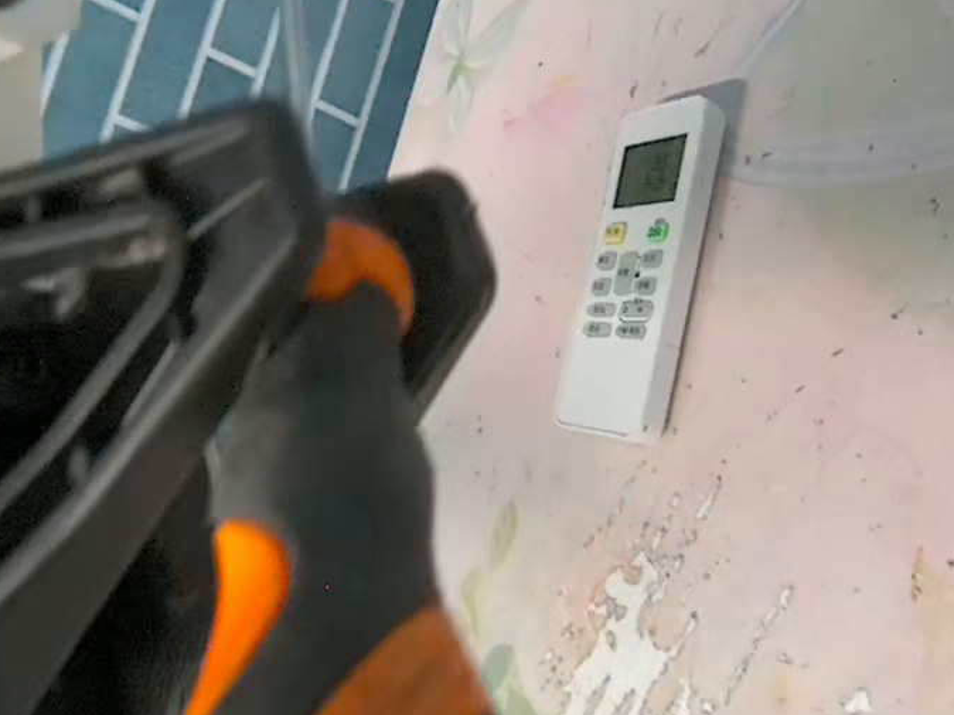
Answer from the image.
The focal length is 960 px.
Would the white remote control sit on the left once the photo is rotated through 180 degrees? yes
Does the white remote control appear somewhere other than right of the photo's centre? no
